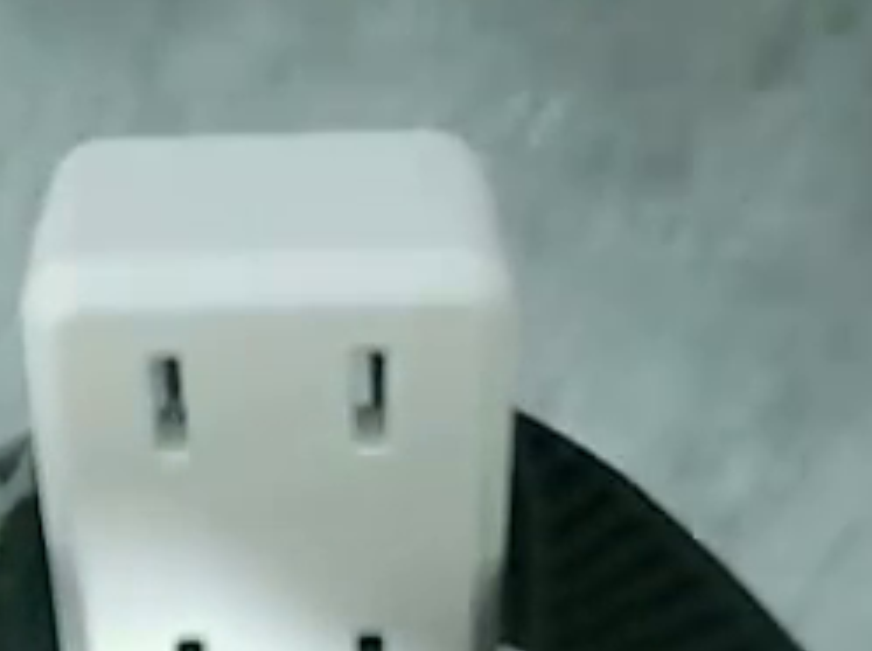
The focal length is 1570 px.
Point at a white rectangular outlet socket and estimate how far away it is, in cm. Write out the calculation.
Pixel: (267, 323)
Endpoints: (43, 491), (506, 491)
Span in the image = 506 − 43 = 463 px
True span ≈ 3.0 cm
Depth = focal length × true span ÷ span in the image = 1570 × 3.0 ÷ 463 = 10.2 cm
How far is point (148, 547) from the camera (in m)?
0.105
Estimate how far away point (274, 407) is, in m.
0.100
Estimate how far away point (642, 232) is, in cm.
20.2
